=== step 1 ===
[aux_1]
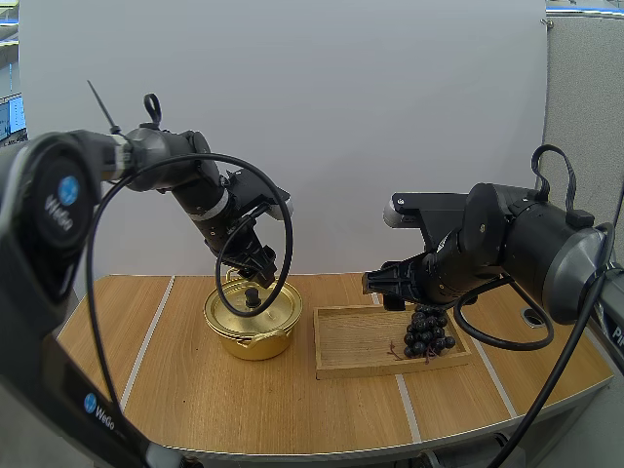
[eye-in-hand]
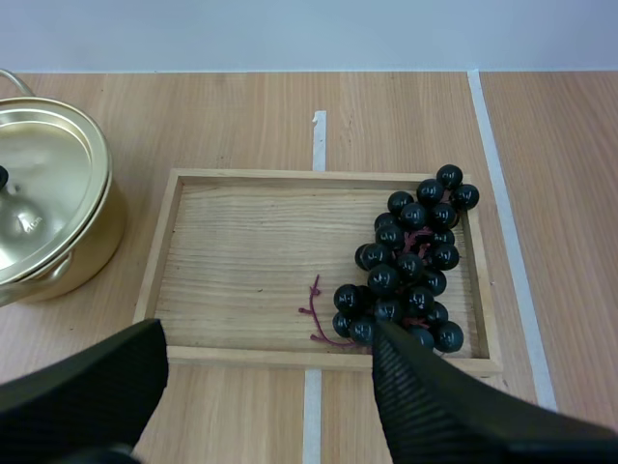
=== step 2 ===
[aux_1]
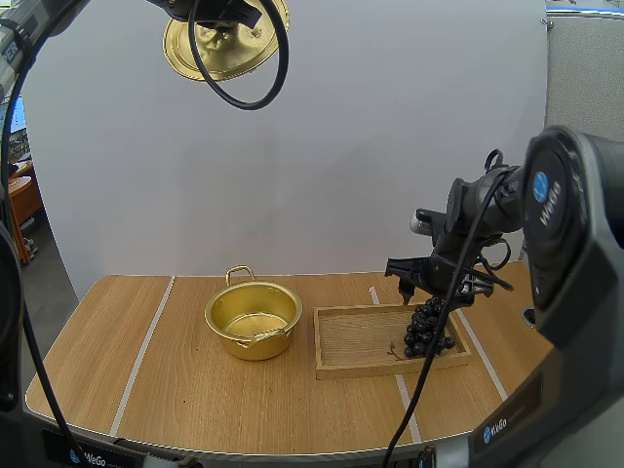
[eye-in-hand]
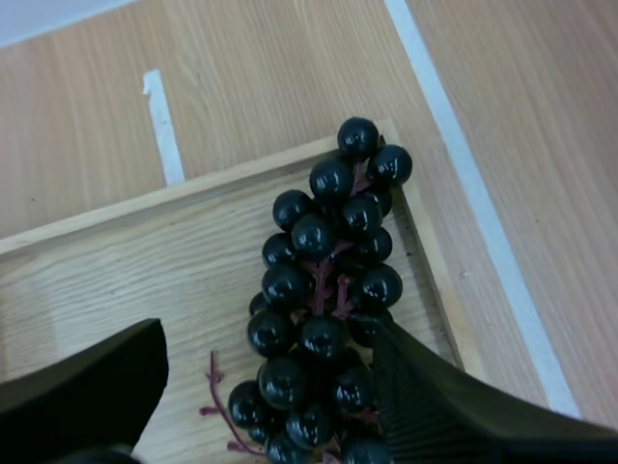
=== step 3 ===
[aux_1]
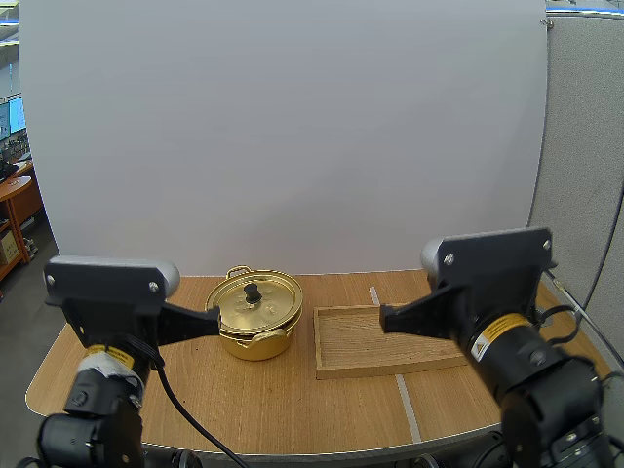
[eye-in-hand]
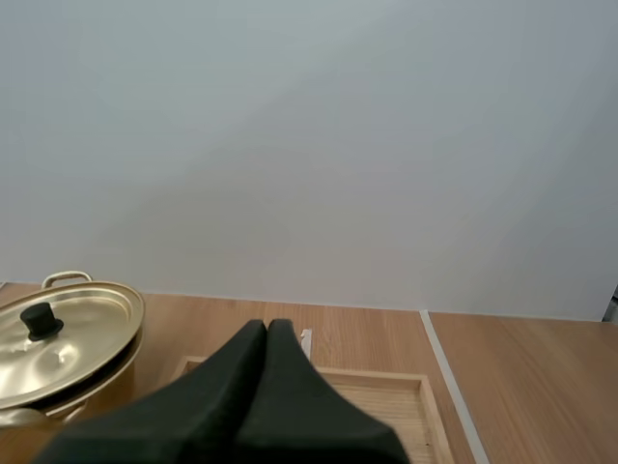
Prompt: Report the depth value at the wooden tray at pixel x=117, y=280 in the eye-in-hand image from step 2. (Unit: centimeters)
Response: 21.1

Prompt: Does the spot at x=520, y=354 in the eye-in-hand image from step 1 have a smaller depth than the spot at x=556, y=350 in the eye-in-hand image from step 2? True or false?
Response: False.

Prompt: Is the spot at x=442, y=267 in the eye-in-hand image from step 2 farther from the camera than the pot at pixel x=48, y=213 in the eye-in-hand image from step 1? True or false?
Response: False.

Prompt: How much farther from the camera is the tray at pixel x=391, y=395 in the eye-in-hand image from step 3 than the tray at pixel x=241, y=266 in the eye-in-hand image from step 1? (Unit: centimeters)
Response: 9.2

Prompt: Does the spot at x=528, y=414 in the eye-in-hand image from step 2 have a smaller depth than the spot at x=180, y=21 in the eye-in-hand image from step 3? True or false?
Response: True.

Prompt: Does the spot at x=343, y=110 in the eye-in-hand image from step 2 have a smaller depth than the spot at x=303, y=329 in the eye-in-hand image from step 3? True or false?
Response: True.

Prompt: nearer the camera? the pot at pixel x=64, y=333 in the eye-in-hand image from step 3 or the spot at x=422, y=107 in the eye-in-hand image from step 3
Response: pot at pixel x=64, y=333 in the eye-in-hand image from step 3

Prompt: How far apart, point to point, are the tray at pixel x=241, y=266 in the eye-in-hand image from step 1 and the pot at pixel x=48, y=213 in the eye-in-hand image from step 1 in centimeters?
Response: 14.0

